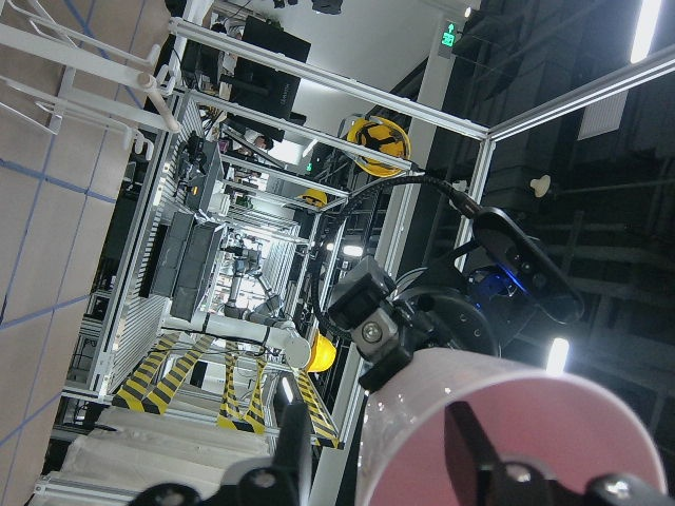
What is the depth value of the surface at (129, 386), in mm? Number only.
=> 1961
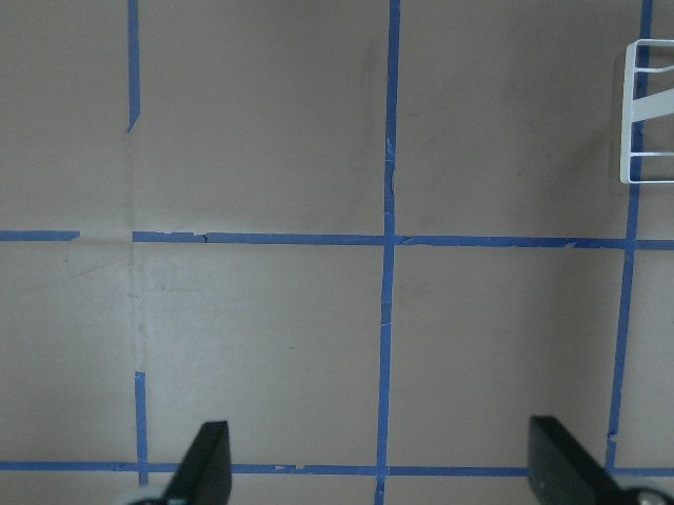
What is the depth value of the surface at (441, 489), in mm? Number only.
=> 511
